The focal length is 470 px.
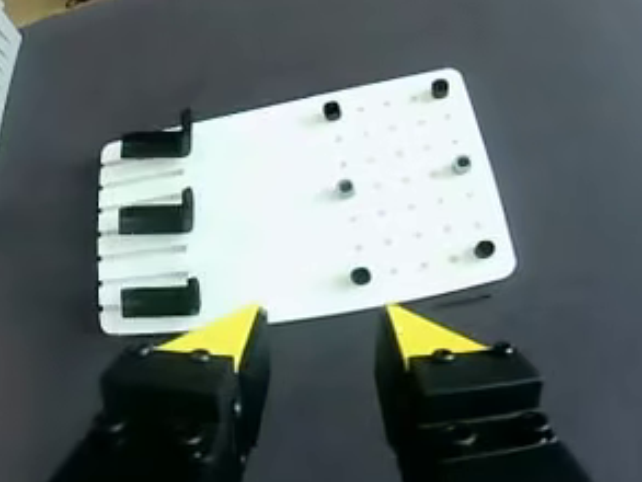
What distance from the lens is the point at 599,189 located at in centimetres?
28.7

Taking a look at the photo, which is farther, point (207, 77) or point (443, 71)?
point (207, 77)

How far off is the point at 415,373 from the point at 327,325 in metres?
0.22

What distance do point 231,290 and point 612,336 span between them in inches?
10.31

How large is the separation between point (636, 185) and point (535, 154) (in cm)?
8.4

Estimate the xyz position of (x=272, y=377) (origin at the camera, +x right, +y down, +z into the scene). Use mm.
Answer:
(-32, 93, 302)

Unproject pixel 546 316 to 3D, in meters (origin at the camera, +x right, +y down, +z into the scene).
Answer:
(0.146, 0.056, 0.279)

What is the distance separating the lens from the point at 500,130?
12.20 inches

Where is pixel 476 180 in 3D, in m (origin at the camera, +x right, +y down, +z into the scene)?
(0.105, -0.039, 0.301)

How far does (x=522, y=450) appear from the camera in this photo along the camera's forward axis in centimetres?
7.1

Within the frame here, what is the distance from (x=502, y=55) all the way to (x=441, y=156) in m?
0.10

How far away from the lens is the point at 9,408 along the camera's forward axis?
1.076 feet

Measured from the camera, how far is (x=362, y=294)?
0.30m

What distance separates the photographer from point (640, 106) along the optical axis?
292mm

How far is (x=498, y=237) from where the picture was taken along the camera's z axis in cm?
29.0

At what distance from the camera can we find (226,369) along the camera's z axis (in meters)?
0.09

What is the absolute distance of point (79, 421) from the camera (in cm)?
31.6

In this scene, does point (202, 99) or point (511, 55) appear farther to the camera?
point (202, 99)

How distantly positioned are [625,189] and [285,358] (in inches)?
10.47

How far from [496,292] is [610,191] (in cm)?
11.3

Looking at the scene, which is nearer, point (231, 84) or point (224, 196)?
point (224, 196)
